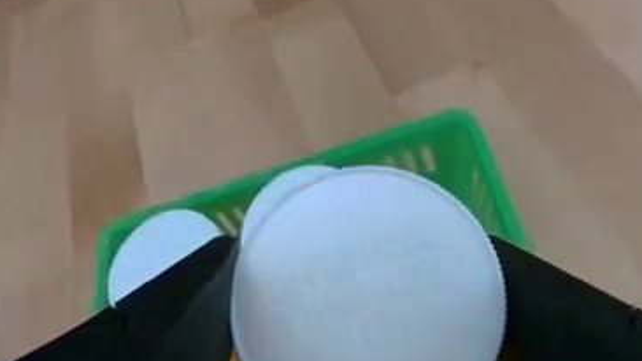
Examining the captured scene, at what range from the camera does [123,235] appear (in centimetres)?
22.1

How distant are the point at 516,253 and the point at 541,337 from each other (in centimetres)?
1.8

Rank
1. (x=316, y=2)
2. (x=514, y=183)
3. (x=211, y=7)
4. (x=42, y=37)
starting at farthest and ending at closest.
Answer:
1. (x=42, y=37)
2. (x=211, y=7)
3. (x=316, y=2)
4. (x=514, y=183)

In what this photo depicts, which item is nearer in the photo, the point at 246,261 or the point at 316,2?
the point at 246,261

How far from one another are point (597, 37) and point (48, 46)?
0.363 metres

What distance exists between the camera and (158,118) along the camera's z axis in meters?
0.333

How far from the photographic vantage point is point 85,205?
1.036 ft

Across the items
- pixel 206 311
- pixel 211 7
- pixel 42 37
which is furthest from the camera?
pixel 42 37

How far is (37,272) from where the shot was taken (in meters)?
0.301

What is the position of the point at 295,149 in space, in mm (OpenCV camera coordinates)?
(-13, -16, 289)

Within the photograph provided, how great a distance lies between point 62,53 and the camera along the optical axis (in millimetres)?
400

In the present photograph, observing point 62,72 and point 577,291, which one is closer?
point 577,291

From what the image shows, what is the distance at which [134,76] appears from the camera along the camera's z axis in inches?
14.20

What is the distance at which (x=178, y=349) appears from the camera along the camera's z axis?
65 millimetres

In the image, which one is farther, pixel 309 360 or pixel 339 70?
pixel 339 70

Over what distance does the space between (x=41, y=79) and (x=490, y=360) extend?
391mm

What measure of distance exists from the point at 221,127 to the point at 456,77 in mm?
128

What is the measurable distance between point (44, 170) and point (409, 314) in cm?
31.5

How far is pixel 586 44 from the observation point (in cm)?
26.6

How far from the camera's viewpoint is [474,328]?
0.086m

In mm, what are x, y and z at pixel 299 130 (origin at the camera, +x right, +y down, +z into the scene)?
(-12, -26, 294)

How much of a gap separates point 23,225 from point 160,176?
90 millimetres

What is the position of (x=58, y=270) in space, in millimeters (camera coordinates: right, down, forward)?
(-139, 48, 297)
